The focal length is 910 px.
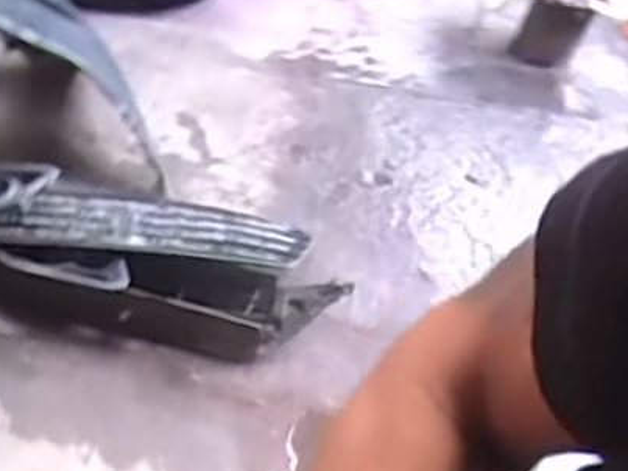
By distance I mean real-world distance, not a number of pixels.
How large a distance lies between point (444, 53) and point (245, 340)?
1.021 metres

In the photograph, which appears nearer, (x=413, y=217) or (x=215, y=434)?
(x=215, y=434)

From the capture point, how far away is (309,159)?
2.059 metres

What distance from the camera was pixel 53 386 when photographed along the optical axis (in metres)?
1.575

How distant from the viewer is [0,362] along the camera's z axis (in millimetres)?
1564

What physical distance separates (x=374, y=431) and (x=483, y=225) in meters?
1.651

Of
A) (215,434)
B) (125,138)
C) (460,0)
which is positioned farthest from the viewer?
(460,0)

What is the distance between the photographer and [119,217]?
5.511 ft

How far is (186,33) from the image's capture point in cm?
221.9

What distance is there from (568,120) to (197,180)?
924 mm

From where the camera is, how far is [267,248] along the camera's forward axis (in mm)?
1785

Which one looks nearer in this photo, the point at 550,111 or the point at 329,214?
the point at 329,214

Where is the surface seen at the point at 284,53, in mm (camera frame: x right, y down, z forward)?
(-78, -448, 2279)

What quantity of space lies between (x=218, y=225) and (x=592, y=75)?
111.1 centimetres

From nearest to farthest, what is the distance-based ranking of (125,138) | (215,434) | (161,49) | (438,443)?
(438,443) < (215,434) < (125,138) < (161,49)

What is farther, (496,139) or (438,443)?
(496,139)

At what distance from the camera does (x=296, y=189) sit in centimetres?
202.5

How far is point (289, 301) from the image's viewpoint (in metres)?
1.696

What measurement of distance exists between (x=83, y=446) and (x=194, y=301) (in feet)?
1.079

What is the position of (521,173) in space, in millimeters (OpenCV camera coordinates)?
(436, -132, 2099)

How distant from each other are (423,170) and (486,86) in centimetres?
32.7

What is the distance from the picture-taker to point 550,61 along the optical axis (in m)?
2.359

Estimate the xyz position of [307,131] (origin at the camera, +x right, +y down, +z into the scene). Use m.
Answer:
(-0.019, -0.234, 2.096)
